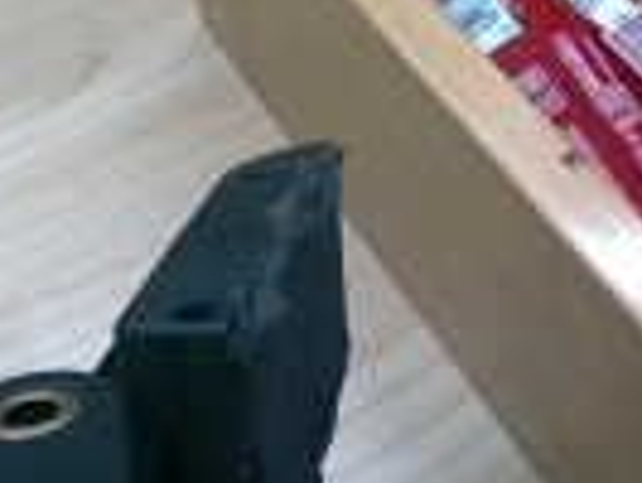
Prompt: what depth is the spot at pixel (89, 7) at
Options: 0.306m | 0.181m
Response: 0.306m

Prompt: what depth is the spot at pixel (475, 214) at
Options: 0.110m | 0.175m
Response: 0.175m

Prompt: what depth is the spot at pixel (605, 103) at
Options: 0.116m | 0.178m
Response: 0.178m

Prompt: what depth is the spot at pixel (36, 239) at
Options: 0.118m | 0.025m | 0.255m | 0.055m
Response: 0.255m

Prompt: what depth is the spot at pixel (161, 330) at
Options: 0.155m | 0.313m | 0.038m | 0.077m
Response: 0.077m

